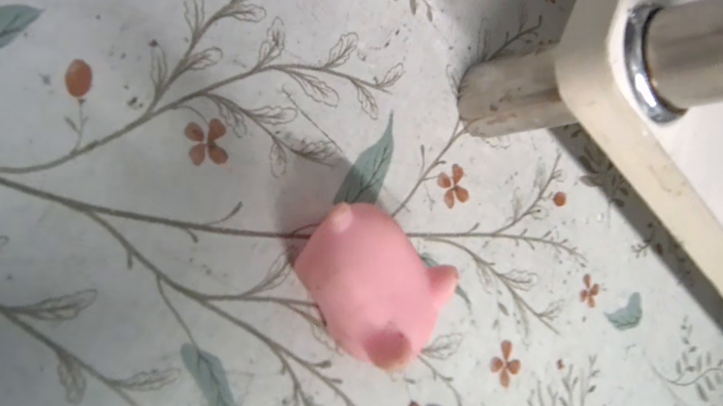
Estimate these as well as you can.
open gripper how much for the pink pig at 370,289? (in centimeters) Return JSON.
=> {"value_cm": 4.2}
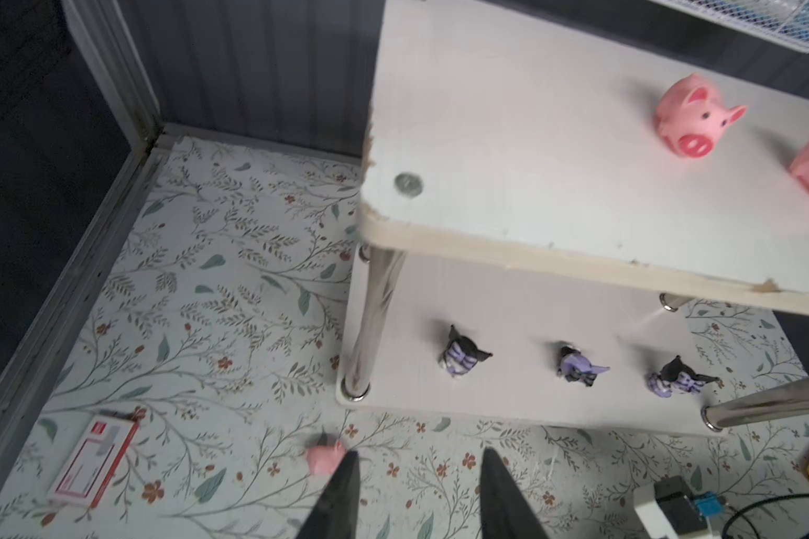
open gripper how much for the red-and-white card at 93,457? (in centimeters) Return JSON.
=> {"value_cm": 4.4}
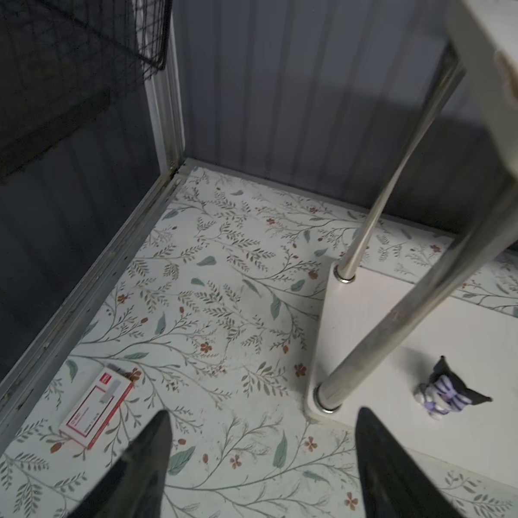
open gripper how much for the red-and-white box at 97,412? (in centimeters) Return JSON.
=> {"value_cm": 3.9}
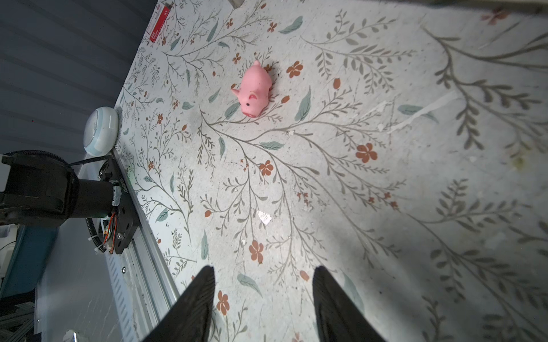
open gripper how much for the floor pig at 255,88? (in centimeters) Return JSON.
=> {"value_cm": 4.2}
